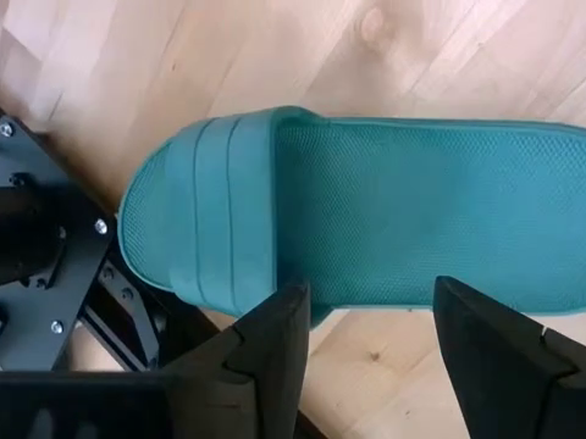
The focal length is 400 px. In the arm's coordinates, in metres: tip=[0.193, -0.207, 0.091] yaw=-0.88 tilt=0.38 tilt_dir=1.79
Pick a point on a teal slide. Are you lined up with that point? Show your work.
Teal slide: pixel (359, 206)
Spot straight below the gripper: (405, 236)
Offset right in the picture ≈ -0.022 m
Offset up in the picture ≈ 0.013 m
Picture right, in the arm's axes = (cos(yaw), sin(yaw)) = (cos(-0.88), sin(-0.88)) = (0.637, -0.771)
Picture up, in the arm's axes = (-sin(yaw), cos(yaw)) = (0.771, 0.637)
Move = offset right · picture right + offset up · picture up = -0.022 · (0.637, -0.771) + 0.013 · (0.771, 0.637) = (-0.004, 0.025) m
Goal = tip + move = (0.193, -0.207) + (-0.004, 0.025) = (0.189, -0.182) m
Distance to move = √((-0.004)² + 0.025²) = 0.025 m
Lined up (within 0.02 m)? 0.025 ≥ 0.02, so no
